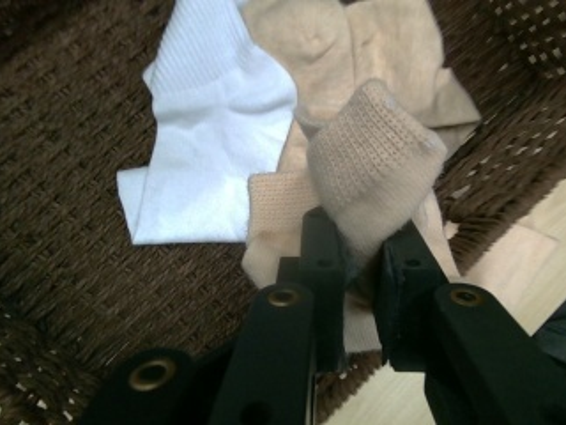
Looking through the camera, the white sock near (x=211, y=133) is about 24cm away.
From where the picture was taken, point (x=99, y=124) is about 25cm away.
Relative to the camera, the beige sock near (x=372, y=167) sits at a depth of 9cm.
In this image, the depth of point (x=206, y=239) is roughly 25cm.
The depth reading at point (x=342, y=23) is 23cm.
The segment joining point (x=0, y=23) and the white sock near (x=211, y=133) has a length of 13cm.
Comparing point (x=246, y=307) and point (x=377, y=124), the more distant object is point (x=246, y=307).
